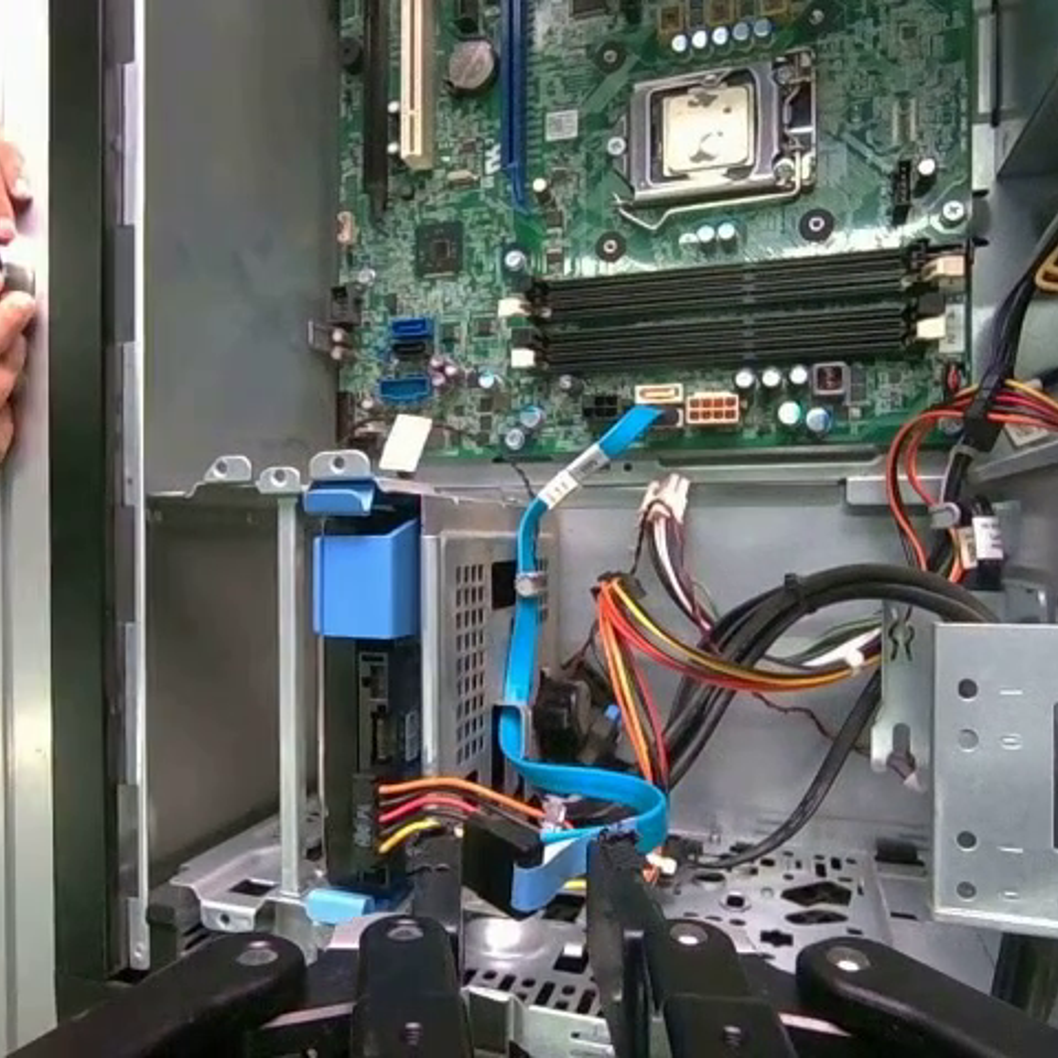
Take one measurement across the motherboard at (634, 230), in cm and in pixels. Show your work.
Actual size ≈ 24.4 cm
Edges: (338, 230), (966, 230)
Apparent size = 966 - 338 = 628 px
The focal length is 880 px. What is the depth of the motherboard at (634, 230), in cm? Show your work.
Depth = focal length · actual size / apparent size = 880 · 24.4 / 628 = 34.2 cm
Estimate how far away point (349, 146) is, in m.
0.385
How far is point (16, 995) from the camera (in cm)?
47.7
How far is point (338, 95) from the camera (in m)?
0.388
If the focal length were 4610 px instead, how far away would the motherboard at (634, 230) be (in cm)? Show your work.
Depth = focal length · actual size / apparent size = 4610 · 24.4 / 628 = 179.1 cm
